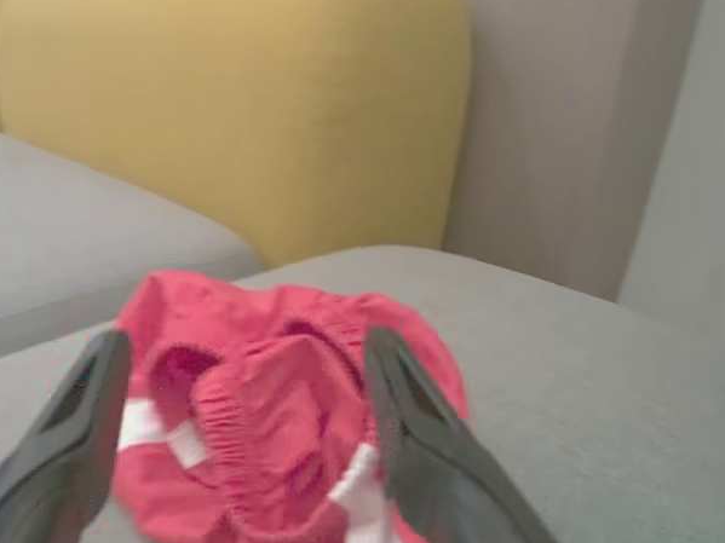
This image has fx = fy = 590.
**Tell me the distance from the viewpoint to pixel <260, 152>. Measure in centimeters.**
Around 75.6 cm.

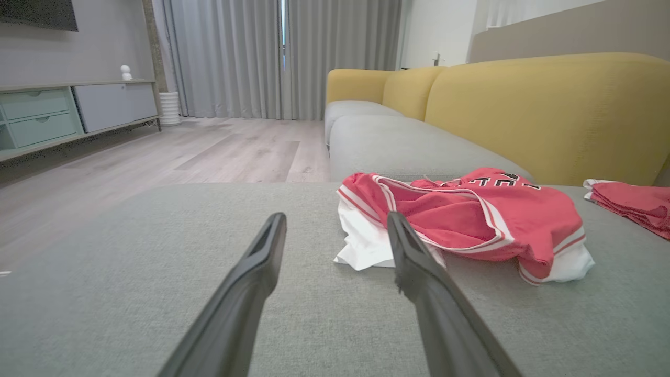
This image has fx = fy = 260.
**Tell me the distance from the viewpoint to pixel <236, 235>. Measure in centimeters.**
Around 30.7 cm.

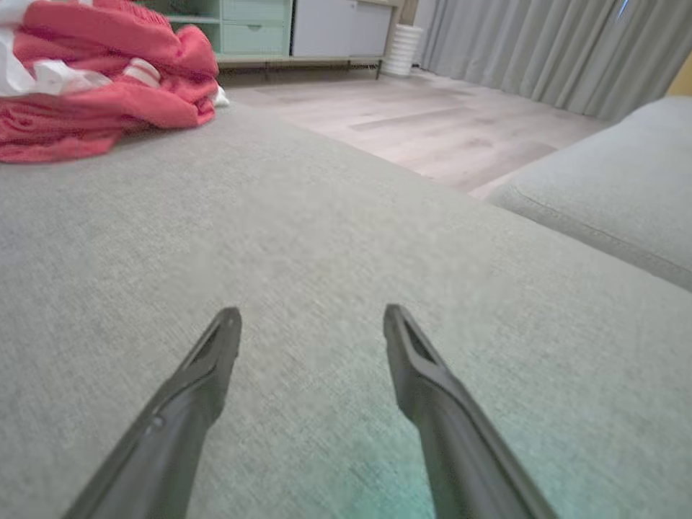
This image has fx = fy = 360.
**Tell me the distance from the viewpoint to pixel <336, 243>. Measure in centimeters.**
Around 19.3 cm.

